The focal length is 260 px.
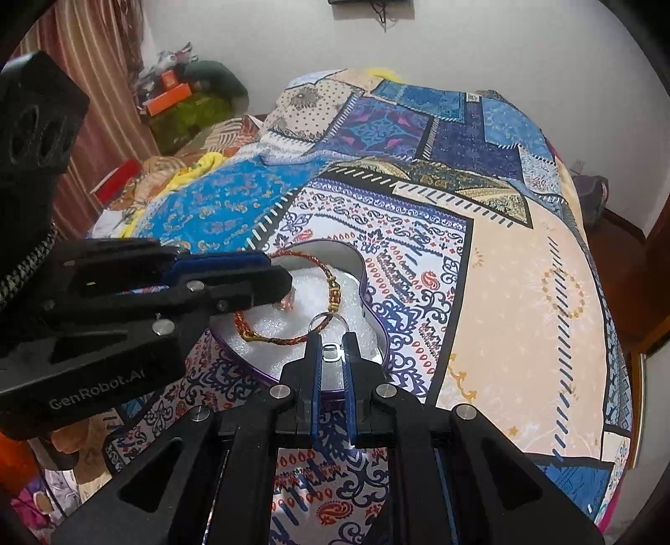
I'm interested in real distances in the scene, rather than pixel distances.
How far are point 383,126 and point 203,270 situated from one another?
1.625 ft

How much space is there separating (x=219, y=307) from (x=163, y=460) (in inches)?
2.38

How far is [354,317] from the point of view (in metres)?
0.143

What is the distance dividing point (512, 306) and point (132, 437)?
29.7 cm

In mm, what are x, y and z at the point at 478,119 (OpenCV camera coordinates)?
(372, -385, 465)

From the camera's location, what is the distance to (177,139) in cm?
128.9

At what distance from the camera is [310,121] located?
0.492 meters

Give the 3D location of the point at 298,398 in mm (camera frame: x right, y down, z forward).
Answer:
(-9, 38, 75)

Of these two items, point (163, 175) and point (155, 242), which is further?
point (163, 175)

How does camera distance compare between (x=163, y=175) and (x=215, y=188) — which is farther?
(x=163, y=175)

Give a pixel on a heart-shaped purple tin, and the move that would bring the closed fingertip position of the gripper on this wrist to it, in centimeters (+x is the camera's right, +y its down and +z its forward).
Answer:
(354,299), offset (1.6, -2.4, 2.1)

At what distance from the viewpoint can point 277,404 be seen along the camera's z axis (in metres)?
0.071

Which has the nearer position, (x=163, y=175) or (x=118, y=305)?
(x=118, y=305)

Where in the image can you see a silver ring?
(328, 325)

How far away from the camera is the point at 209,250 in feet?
0.759

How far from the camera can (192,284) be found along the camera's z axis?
9.0cm

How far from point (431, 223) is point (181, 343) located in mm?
215

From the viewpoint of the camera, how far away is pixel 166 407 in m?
0.138

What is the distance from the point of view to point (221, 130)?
3.105ft
